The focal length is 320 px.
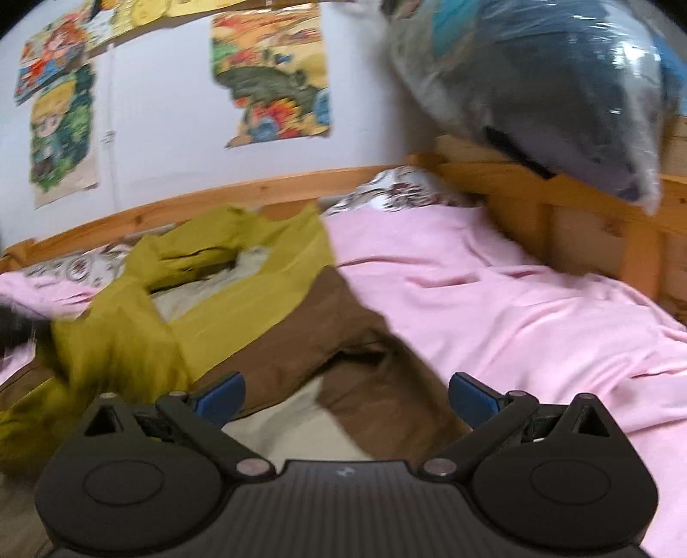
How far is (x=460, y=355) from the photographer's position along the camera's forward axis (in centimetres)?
22.7

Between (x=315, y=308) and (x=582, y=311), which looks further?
(x=315, y=308)

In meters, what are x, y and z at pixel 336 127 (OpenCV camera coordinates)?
(-0.025, -0.368, 0.615)

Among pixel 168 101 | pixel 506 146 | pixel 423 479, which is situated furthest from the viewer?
pixel 168 101

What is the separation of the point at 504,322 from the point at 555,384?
8.2cm

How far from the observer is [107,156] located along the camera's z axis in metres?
0.522

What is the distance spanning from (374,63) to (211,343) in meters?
0.658

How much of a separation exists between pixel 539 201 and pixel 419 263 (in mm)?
183

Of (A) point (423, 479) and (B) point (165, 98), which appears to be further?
(B) point (165, 98)

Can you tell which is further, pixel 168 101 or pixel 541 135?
pixel 168 101

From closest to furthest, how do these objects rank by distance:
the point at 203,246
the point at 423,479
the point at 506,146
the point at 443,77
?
1. the point at 423,479
2. the point at 506,146
3. the point at 443,77
4. the point at 203,246

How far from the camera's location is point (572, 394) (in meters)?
0.140

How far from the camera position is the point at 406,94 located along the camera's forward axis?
608 millimetres

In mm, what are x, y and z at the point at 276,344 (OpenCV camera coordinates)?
(-71, 45, 309)

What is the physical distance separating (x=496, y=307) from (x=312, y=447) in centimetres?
18.8

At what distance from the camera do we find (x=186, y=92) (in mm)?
518

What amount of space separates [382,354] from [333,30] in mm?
703

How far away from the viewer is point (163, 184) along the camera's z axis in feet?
1.905

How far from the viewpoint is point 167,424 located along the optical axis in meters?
0.073

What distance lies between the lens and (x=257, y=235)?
0.468 metres

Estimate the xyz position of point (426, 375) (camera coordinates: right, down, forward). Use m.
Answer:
(0.050, 0.049, 0.197)

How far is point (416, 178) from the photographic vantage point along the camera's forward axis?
0.480m

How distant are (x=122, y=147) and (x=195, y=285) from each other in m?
0.428
